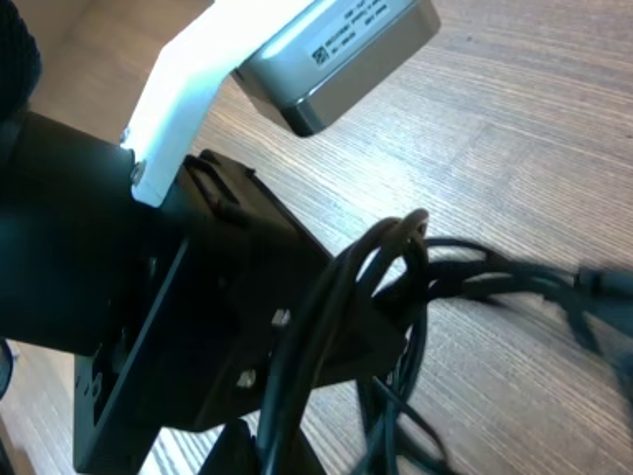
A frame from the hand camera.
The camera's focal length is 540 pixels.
Which is nearer to us in this shot, the spot at pixel x=287, y=37 or the spot at pixel x=589, y=300? Reply in plain English. Answer: Between the spot at pixel x=287, y=37 and the spot at pixel x=589, y=300, the one more in the foreground is the spot at pixel x=287, y=37.
How far into the scene is the spot at pixel x=576, y=431, counting from the camera? Reply in plain English. Answer: The spot at pixel x=576, y=431 sits 278mm from the camera.
What's the depth of the spot at pixel x=4, y=61 in this frame? Reply in plain English. Answer: The camera depth at the spot at pixel x=4, y=61 is 102mm.
